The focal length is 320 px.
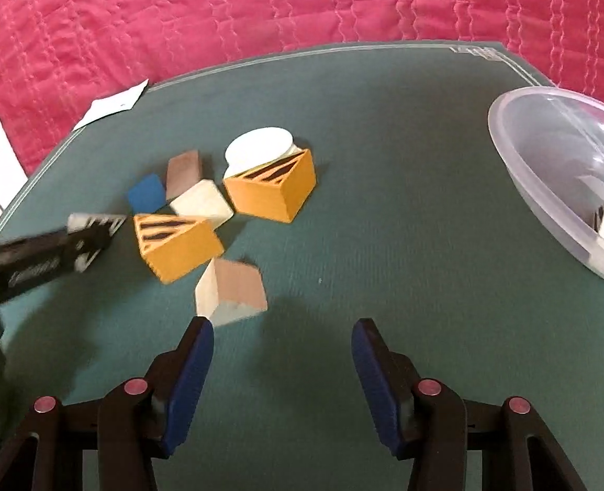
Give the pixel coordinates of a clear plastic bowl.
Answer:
(540, 147)

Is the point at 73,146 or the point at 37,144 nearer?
the point at 73,146

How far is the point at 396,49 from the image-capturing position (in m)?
0.398

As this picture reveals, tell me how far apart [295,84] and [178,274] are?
27.9 centimetres

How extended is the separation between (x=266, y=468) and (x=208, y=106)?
14.89 inches

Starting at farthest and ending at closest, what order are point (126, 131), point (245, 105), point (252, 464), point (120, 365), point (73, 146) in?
point (73, 146) > point (126, 131) > point (245, 105) > point (120, 365) > point (252, 464)

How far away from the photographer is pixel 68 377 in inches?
5.86

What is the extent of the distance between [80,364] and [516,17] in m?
0.708

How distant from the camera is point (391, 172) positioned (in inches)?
8.58

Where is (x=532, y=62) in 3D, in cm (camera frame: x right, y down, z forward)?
(41.9, -32.0, 39.7)

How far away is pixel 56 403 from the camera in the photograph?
5.8 cm

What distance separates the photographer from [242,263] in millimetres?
187

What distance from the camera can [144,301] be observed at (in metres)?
0.180

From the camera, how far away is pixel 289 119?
296 millimetres

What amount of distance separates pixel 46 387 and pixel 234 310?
0.470ft

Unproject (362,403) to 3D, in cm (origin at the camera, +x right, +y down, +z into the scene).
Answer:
(2.7, 6.7, 12.5)

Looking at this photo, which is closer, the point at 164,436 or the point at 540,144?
the point at 164,436

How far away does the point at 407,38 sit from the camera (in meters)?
0.427
